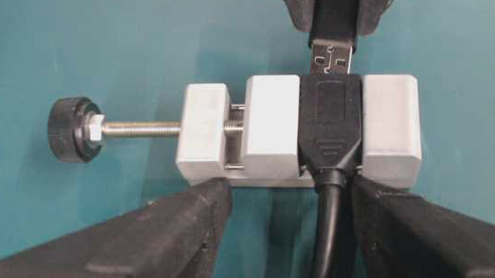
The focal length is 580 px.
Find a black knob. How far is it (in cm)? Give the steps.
Position in the image: (69, 143)
Edges: (73, 98), (74, 162)
Size in pixels = sqrt((74 - 73)^2 + (162 - 98)^2) = 64 px
Actual size: about 1.6 cm
Depth = focal length * actual size / size in pixels = 580 * 1.6 / 64 = 14.5 cm
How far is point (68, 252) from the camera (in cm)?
8.6
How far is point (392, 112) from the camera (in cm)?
15.0
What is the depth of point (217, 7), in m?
0.186
